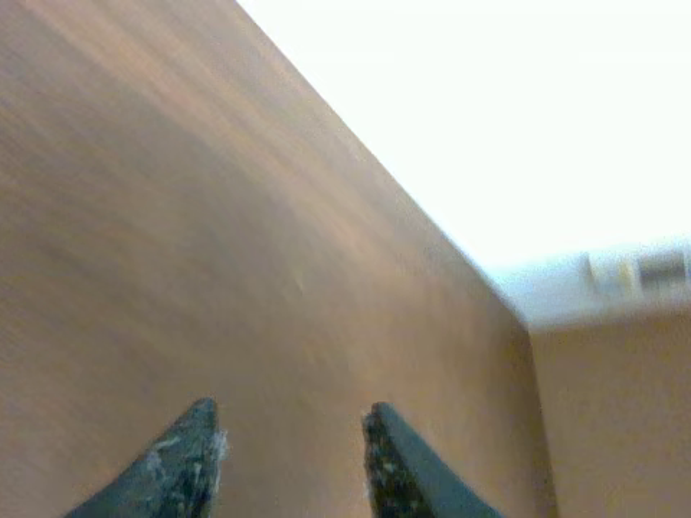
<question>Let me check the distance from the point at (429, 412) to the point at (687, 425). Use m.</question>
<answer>0.537 m</answer>
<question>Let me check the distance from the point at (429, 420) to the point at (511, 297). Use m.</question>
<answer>0.404 m</answer>
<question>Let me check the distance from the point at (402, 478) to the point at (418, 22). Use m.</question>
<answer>0.376 m</answer>
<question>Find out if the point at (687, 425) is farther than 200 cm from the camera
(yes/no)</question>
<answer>no</answer>
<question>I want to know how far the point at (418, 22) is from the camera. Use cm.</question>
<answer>37.3 cm</answer>
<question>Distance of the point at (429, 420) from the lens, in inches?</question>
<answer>17.9 in</answer>
